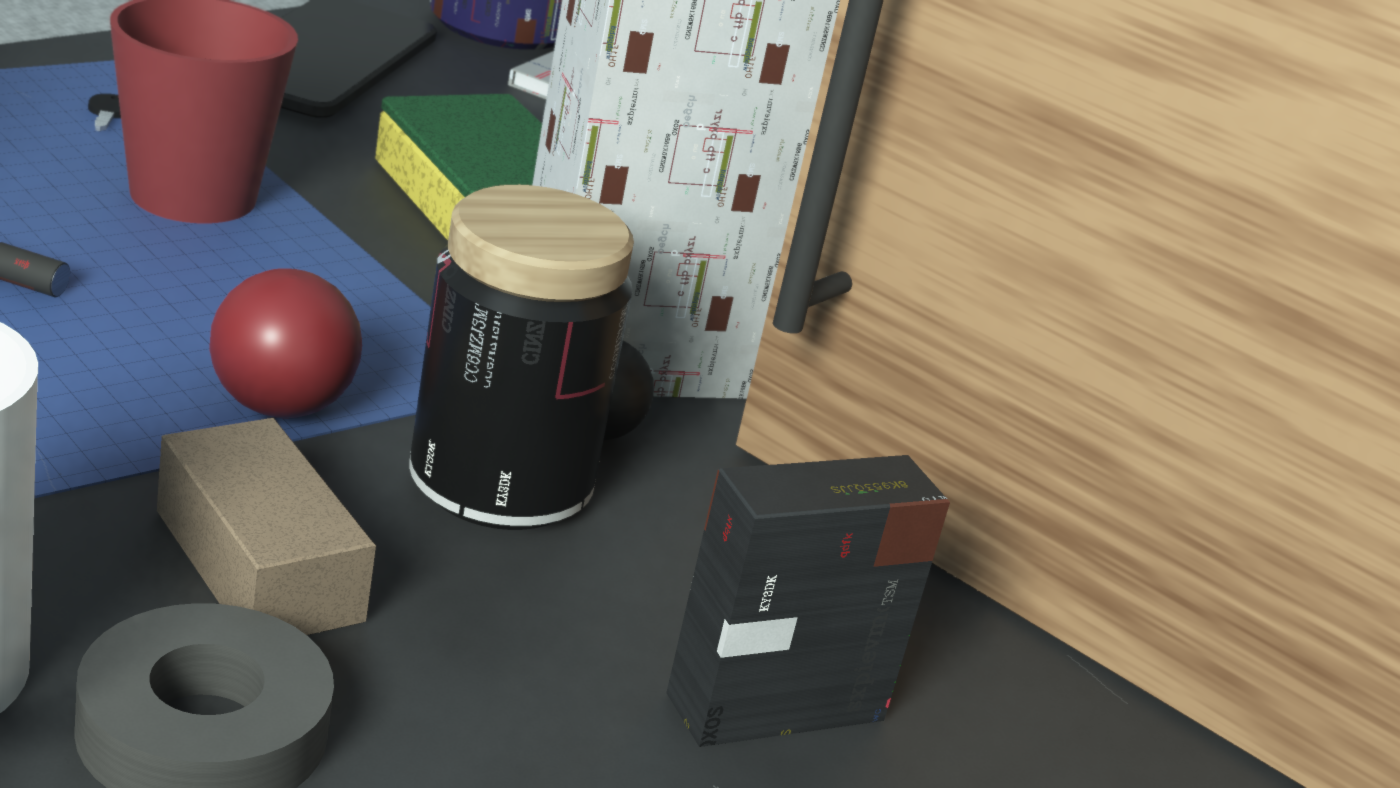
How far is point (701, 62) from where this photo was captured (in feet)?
2.32

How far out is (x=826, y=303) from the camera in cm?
70.6

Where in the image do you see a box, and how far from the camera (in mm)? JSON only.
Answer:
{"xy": [804, 596], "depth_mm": 578}

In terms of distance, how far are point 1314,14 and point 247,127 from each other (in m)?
0.45

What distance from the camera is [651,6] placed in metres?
0.69

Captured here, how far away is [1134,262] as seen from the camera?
0.62 meters

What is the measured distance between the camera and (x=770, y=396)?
0.74 meters

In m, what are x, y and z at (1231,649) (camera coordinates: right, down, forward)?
(0.175, 0.084, 0.636)

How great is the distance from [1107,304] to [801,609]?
0.15 m

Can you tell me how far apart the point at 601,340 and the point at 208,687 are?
6.75 inches

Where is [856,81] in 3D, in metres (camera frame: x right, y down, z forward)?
(0.051, -0.102, 0.632)

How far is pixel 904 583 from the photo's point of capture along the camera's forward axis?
59.3 centimetres

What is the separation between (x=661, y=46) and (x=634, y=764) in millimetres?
265

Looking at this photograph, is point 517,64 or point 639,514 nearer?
point 639,514

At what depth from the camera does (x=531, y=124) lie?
3.012 feet

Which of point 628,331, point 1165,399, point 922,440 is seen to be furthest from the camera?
point 628,331

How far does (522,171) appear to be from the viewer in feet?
2.85

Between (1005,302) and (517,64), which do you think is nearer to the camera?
(1005,302)

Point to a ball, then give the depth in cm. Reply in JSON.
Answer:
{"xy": [285, 343], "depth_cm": 67.8}
